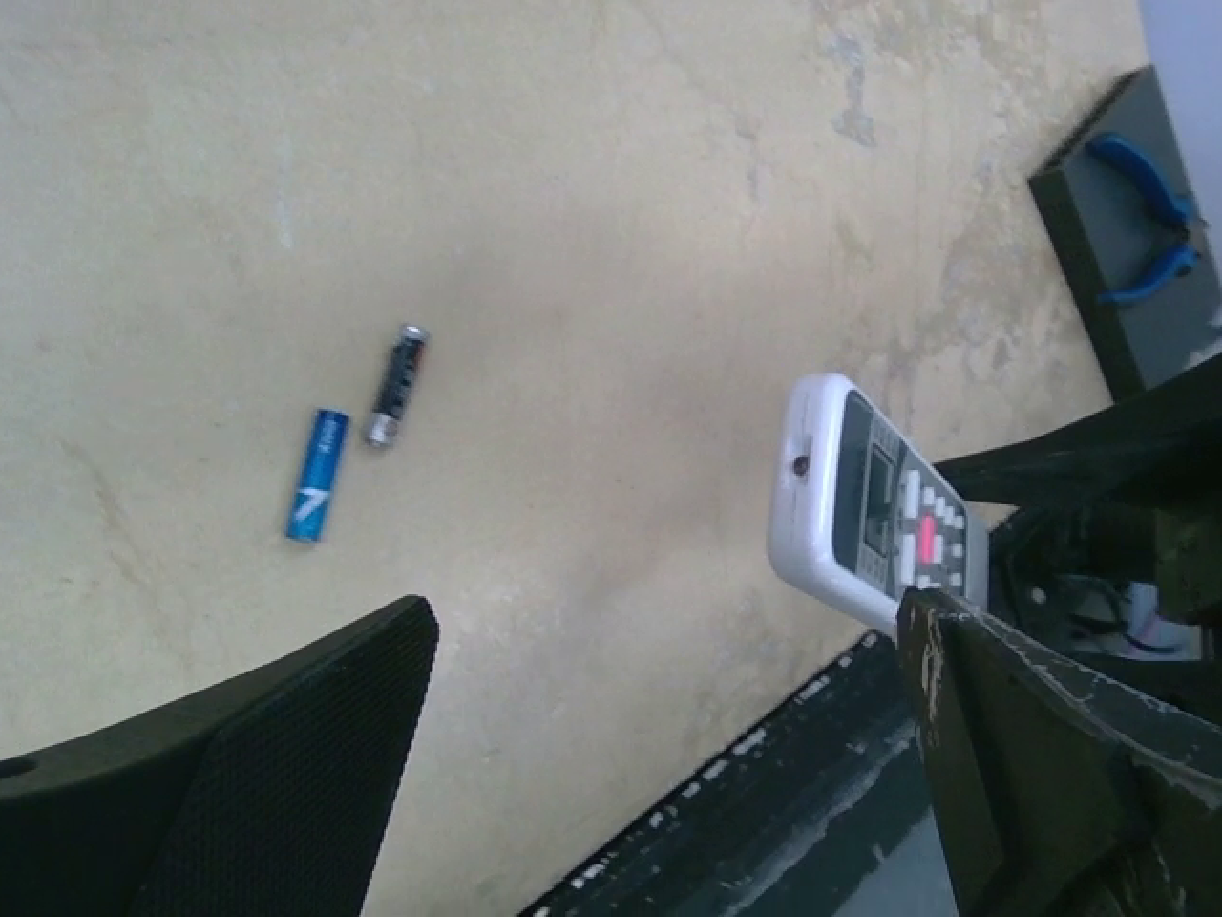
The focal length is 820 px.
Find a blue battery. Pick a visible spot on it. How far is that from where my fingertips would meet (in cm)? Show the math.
Where the fingertips would meet: pixel (676, 600), depth ≈ 14.8 cm
Blue battery: pixel (312, 501), depth ≈ 25.8 cm
Ahead = object depth − fingertip depth = 25.8 − 14.8 = 11.0 cm
Right of the fingertips ≈ -12.1 cm
Down from the fingertips ≈ -1.3 cm
Straight-line distance = √(ahead² + right² + down²) = √(11.0² + (-12.1)² + (-1.3)²) = 16.4 cm
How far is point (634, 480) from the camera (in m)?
0.343
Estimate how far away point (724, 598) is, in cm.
37.4
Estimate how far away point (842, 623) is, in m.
0.421
